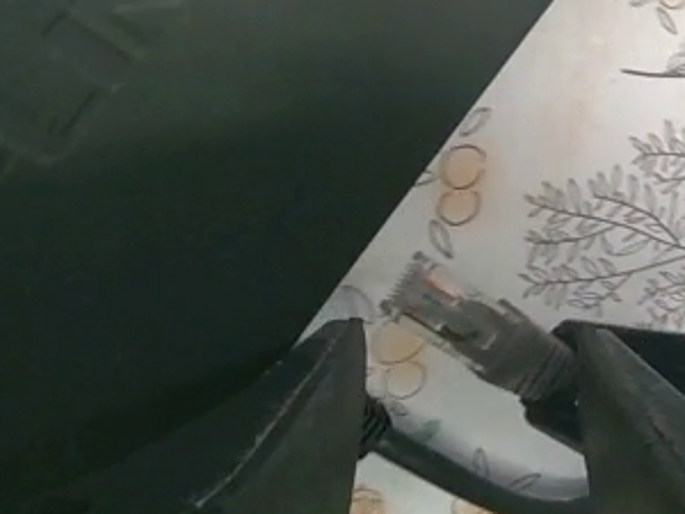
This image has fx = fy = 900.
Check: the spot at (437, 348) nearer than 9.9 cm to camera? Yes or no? no
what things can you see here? a cable with a clear plug, two dark gripper jaws, a big dark object and a light surface with a plant print.
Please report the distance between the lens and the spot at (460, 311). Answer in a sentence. It's roughly 15 cm from the lens.
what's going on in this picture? a dark gripper is holding a cable with a clear plastic connector over a surface printed with leaves and round fruit, next to a big dark object.
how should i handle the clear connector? grip it gently and don't bend the cable sharply
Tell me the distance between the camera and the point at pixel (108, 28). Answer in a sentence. The camera is 11 cm from the point at pixel (108, 28).
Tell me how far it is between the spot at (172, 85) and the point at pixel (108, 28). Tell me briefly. 1 cm or so.
